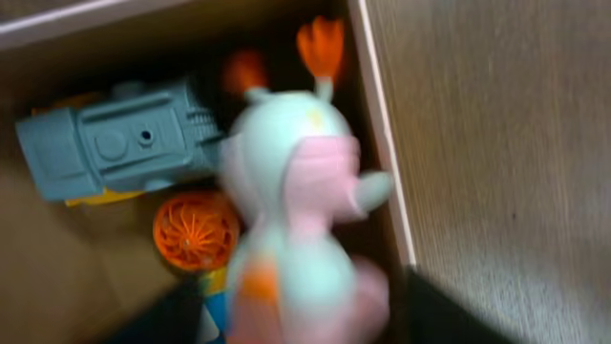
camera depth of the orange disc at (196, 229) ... 18.1cm.
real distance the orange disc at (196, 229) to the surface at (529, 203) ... 22.3cm.
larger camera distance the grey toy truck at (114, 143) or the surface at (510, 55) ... The surface at (510, 55).
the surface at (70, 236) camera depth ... 19.1cm.
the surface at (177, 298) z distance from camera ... 7.2cm.
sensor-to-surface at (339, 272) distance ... 10.8cm.
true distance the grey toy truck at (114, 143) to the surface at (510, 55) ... 22.7cm.
